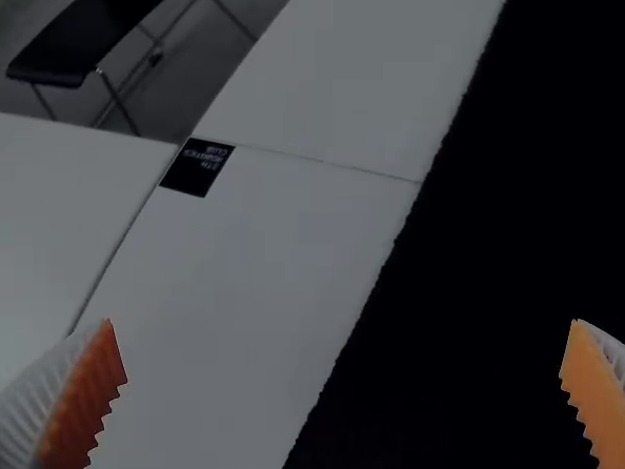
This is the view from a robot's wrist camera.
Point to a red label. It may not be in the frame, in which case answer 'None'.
None

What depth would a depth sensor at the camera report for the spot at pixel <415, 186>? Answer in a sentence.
From where the picture was taken, the spot at pixel <415, 186> is about 36.7 centimeters away.

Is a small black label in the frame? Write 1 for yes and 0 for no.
1

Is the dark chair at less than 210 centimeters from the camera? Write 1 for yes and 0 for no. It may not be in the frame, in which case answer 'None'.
1

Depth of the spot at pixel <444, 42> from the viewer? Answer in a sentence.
From the look of it, the spot at pixel <444, 42> is 42.3 centimeters from the camera.

